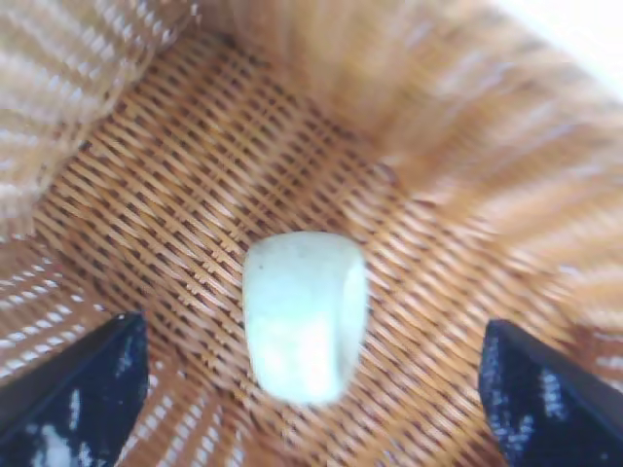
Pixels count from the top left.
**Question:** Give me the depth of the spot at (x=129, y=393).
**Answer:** 0.110 m

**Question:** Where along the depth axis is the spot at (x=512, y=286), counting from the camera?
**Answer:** 0.202 m

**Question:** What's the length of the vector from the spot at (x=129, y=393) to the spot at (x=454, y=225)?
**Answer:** 0.137 m

